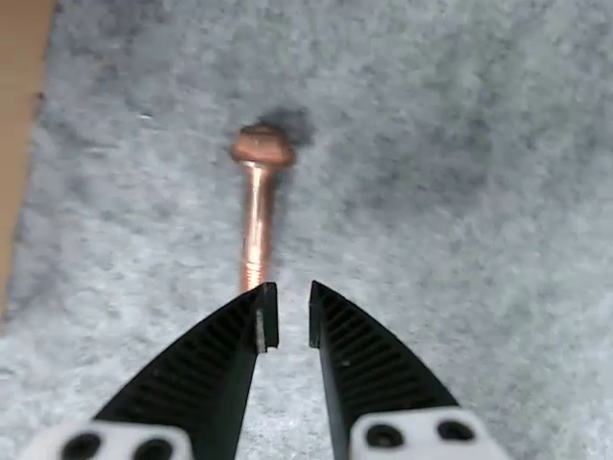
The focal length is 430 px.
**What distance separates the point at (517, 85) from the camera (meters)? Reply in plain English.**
The distance between the lens and the point at (517, 85) is 0.147 m.

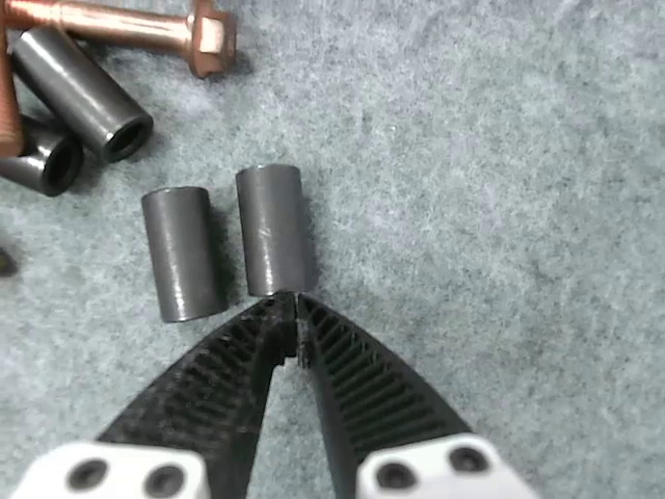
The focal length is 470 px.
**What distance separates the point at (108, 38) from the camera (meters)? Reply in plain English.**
The distance between the lens and the point at (108, 38) is 0.129 m.

